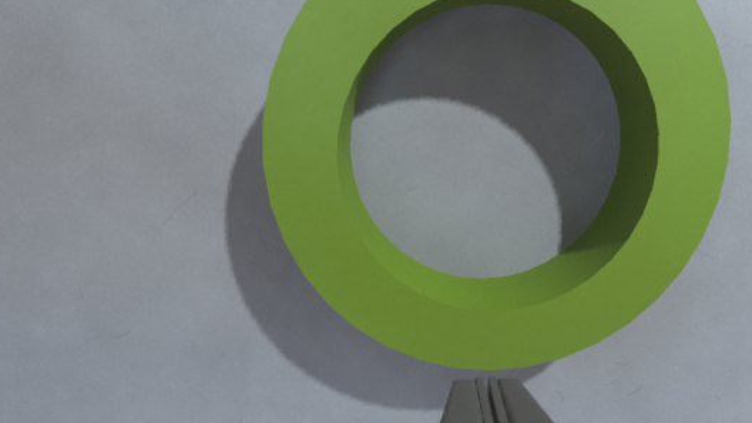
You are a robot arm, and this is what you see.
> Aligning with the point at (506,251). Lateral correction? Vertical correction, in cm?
1.3 centimeters right and 1.1 centimeters up, roughly.
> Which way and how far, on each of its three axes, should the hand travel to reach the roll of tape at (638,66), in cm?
It's 3.8 centimeters right, 6.2 centimeters up and 3.9 centimeters forward.
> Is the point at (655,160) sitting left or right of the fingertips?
Confirmed: right.
